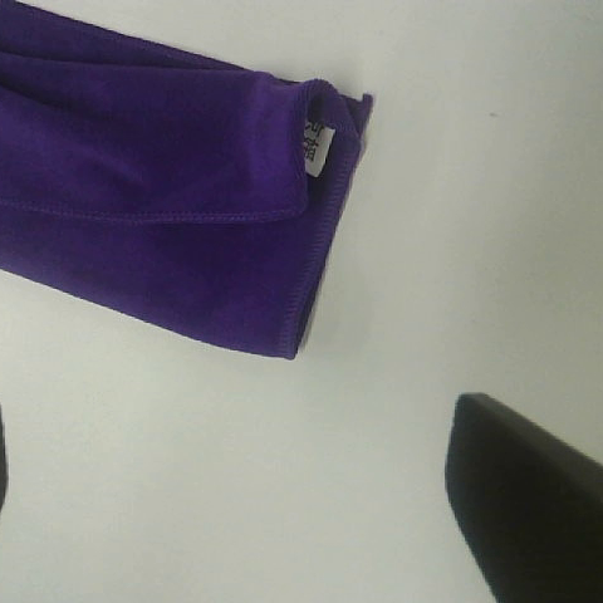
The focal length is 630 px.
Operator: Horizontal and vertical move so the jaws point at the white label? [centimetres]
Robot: Right: 4.5 cm, then up: 2.8 cm
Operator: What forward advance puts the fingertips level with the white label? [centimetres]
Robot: 18.9 cm
